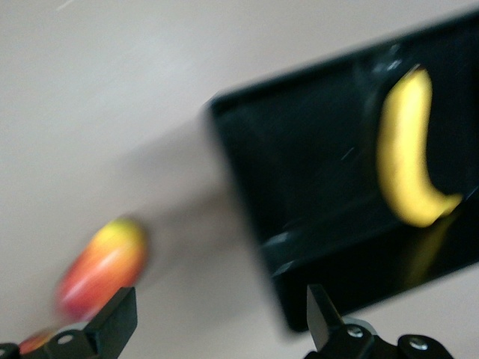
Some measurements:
<question>which way to slide the red-yellow fruit at column 110, row 265 so it lines up with the gripper, left or right in the photo?</question>
<answer>right</answer>
<question>Lateral avoidance of the banana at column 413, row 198: which direction should the gripper move?</question>
<answer>left</answer>
<question>To reach the red-yellow fruit at column 110, row 265 in this image, which way should the banana go vertically?</question>
<answer>down</answer>
<question>Can you tell me whether moving the gripper 20 cm forward would bring its fingertips beyond the banana? Return a boolean.</question>
<answer>true</answer>
